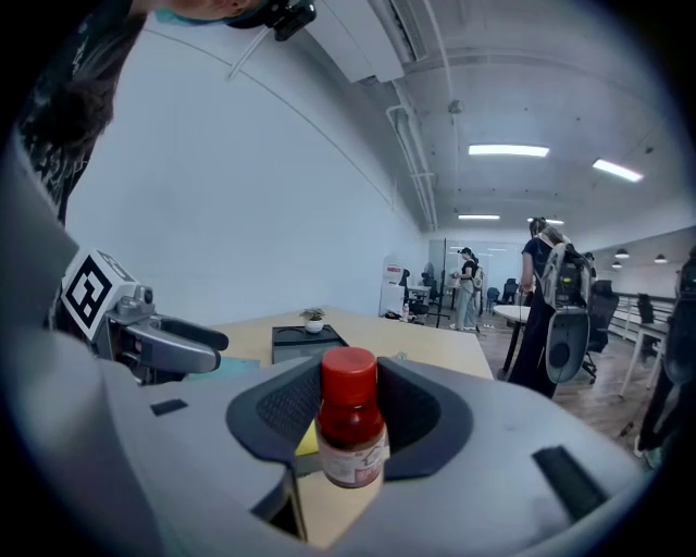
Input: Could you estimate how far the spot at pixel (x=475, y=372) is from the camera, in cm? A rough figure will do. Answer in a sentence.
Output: In this image, the depth of the spot at pixel (x=475, y=372) is roughly 40 centimeters.
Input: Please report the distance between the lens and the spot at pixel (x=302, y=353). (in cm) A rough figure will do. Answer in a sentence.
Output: In camera coordinates, the spot at pixel (x=302, y=353) has a depth of 40 centimeters.
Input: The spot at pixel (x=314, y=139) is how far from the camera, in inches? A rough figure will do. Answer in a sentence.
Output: The spot at pixel (x=314, y=139) appears at a camera distance of 43 inches.
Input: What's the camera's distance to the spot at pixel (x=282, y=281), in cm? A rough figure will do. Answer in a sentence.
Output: Along the camera's viewing axis, the spot at pixel (x=282, y=281) is 98 centimeters out.
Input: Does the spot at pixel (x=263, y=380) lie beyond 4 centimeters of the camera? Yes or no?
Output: yes
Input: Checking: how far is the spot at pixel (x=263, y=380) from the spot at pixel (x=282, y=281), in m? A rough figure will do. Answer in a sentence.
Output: Between the spot at pixel (x=263, y=380) and the spot at pixel (x=282, y=281), the distance is 0.99 meters.
